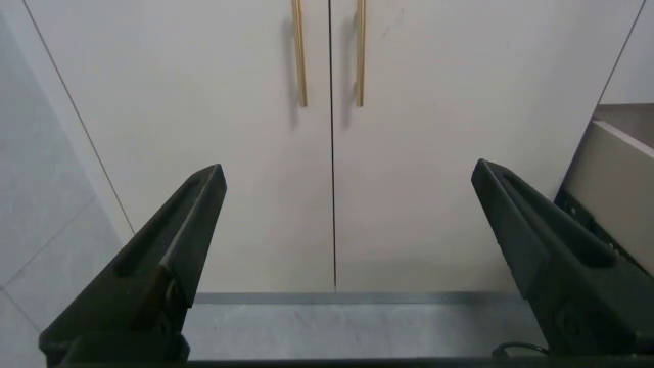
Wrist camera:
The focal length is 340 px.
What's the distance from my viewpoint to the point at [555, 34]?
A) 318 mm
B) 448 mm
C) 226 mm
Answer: B
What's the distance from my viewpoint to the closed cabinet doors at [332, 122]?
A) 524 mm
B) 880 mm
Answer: A
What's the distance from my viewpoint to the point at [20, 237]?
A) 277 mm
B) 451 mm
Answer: B
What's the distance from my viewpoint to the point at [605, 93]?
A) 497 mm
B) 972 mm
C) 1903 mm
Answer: A
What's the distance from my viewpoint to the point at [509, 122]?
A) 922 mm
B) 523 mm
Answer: B
